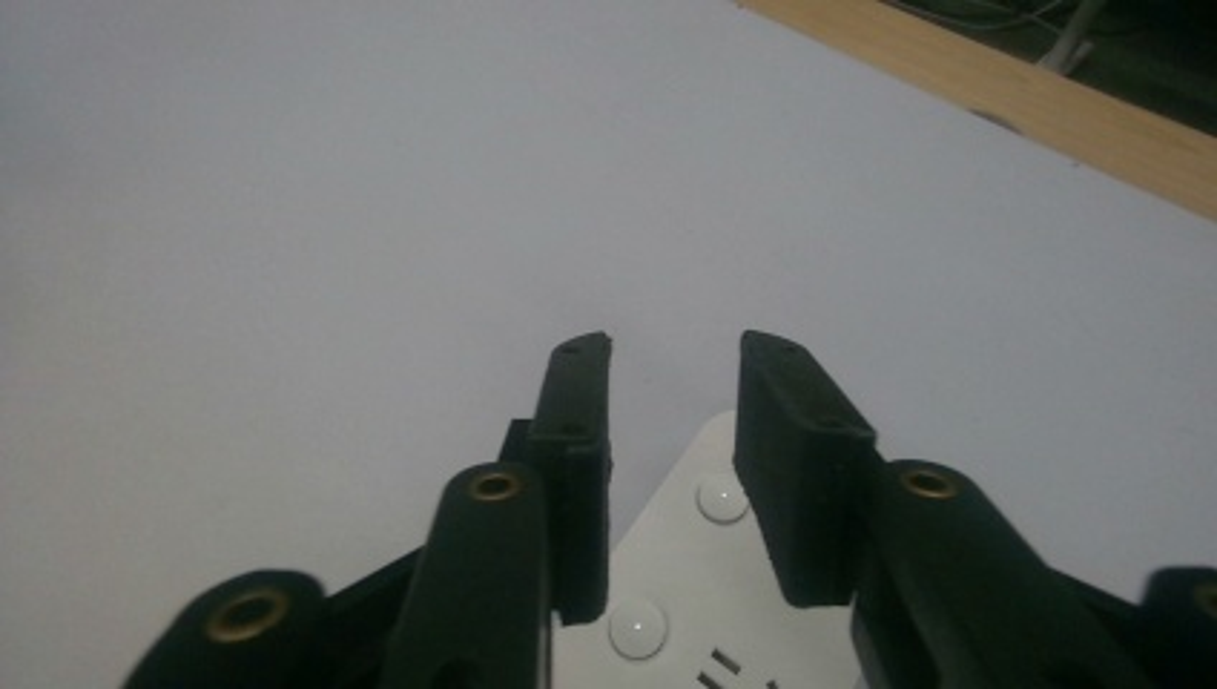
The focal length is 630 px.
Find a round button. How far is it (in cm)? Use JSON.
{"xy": [635, 621], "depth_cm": 15.6}
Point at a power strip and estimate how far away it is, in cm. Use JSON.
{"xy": [698, 627], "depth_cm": 15.5}
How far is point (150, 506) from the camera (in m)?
0.204
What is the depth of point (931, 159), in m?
0.299
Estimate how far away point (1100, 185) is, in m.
0.291
